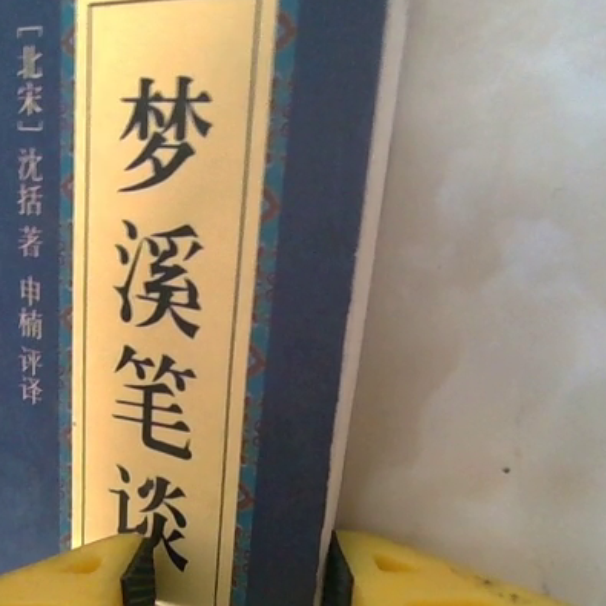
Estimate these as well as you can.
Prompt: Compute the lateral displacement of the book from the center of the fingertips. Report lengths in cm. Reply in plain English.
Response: 2.6 centimeters to the left to line up with the book.

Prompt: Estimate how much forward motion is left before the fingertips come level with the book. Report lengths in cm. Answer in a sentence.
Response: That'd be 2.0 centimeters.

